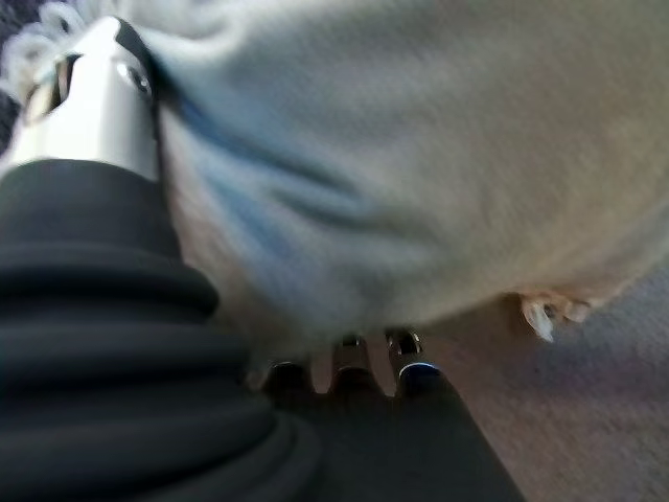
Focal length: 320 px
Looking at this photo, would you say point (339, 233) is nearer to the camera than point (133, 403)? True or false?
False.
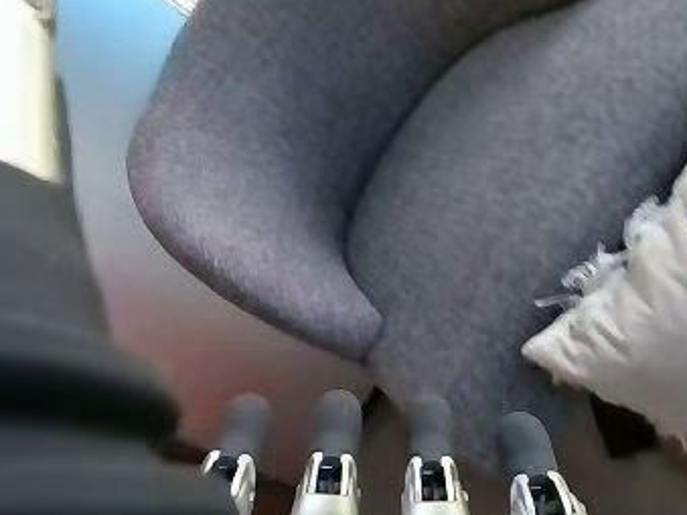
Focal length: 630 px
Looking at this photo, would you say point (377, 313) is nearer to the camera than point (234, 201)? True or false?
True.
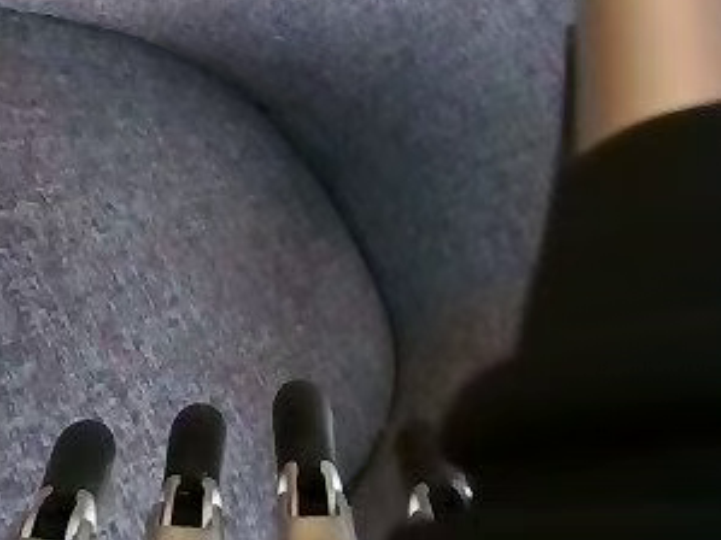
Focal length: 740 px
Looking at this photo, would you say point (415, 39) is nearer to the camera than point (276, 251)? True or false?
False.
